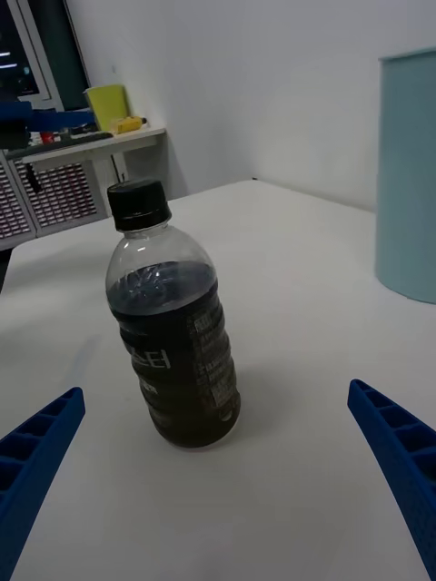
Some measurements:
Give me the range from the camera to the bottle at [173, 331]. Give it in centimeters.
20.4cm
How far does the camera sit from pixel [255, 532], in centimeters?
20.1cm
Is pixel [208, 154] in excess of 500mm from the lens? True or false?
true
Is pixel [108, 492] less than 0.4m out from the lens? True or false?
true
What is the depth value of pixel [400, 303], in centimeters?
36.6cm
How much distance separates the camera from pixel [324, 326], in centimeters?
35.4cm
